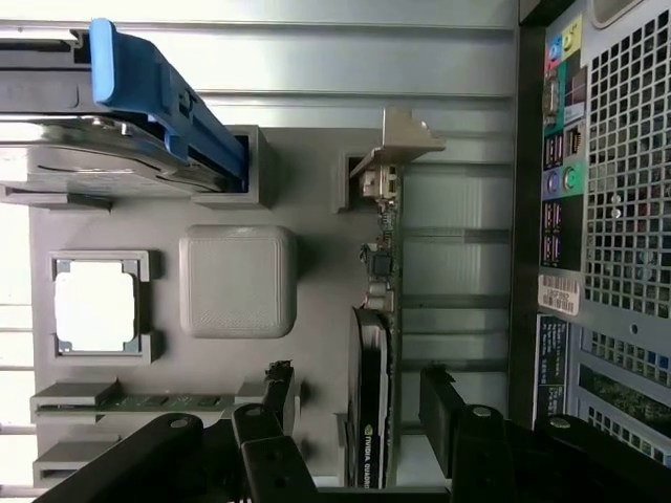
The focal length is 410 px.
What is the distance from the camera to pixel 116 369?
24.2 centimetres

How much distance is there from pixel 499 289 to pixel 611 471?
0.179 m

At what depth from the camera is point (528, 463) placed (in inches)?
3.55

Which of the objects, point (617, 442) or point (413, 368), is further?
point (413, 368)

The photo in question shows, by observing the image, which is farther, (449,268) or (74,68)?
(449,268)

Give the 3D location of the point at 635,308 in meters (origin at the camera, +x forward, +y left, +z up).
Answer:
(0.161, -0.119, -0.021)

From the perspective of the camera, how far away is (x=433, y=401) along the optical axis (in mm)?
127

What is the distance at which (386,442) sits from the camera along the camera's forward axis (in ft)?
0.562

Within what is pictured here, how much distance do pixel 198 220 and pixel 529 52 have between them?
0.686ft

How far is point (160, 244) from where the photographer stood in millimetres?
240

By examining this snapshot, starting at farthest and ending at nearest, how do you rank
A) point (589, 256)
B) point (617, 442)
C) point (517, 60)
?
point (517, 60), point (589, 256), point (617, 442)

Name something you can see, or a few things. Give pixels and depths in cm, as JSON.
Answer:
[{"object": "gpu", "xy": [380, 303], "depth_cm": 17.4}]

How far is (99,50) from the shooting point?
8.0cm

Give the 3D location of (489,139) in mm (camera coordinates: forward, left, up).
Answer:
(245, -92, 70)

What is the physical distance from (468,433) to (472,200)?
17.9 centimetres

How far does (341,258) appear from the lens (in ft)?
0.800

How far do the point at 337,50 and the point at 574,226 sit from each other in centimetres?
16.3

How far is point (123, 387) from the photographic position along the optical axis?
243mm
